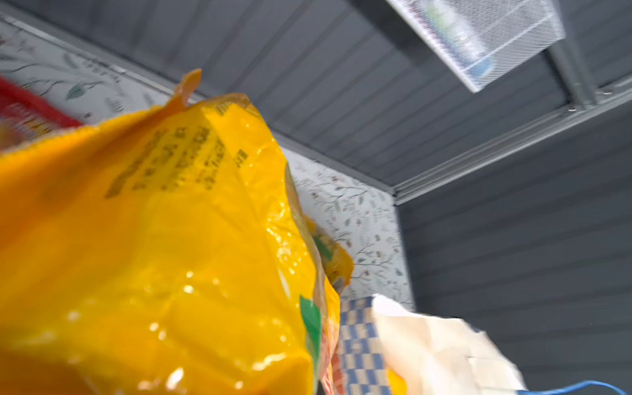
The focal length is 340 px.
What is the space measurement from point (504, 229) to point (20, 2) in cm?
97.0

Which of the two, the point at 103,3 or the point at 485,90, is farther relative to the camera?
the point at 485,90

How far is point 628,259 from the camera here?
0.649 m

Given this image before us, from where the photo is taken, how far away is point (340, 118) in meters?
0.720

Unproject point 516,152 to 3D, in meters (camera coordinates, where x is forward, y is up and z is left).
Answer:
(0.833, 0.096, -0.468)

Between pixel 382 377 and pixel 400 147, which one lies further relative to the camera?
pixel 400 147

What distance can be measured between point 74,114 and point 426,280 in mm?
844

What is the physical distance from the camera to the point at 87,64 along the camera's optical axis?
458mm

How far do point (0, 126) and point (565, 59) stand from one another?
81.4 cm

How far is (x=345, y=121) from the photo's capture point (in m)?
0.731

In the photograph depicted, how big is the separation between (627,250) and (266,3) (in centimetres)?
74.7

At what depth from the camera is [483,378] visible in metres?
0.405

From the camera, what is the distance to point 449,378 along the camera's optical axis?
0.416 metres

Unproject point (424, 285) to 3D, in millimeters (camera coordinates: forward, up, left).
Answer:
(915, -222, -286)

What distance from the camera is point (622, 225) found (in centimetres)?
66.6

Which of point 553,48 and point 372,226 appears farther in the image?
point 372,226

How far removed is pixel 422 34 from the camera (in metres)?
0.396

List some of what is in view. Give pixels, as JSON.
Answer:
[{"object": "yellow-orange snack packet", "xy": [122, 271]}]
